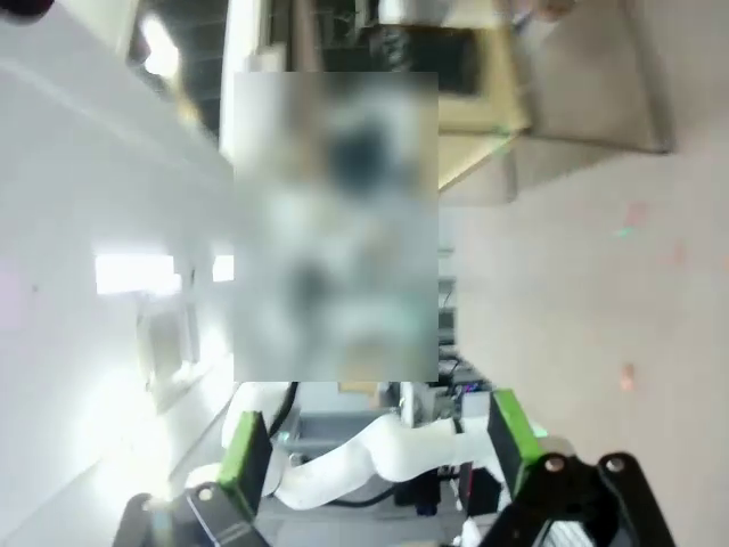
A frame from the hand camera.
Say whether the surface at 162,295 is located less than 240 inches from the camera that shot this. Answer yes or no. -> yes
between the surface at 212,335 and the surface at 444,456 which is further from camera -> the surface at 212,335
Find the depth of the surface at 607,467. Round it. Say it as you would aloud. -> three inches
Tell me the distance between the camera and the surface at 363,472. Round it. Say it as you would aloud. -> thirty-four inches
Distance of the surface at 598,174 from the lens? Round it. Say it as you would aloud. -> sixteen inches
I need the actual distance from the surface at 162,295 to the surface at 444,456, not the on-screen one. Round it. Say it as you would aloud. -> one hundred seven inches
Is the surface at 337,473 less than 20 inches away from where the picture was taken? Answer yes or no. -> no
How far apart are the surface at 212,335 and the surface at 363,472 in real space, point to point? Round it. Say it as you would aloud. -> one hundred thirty-five inches
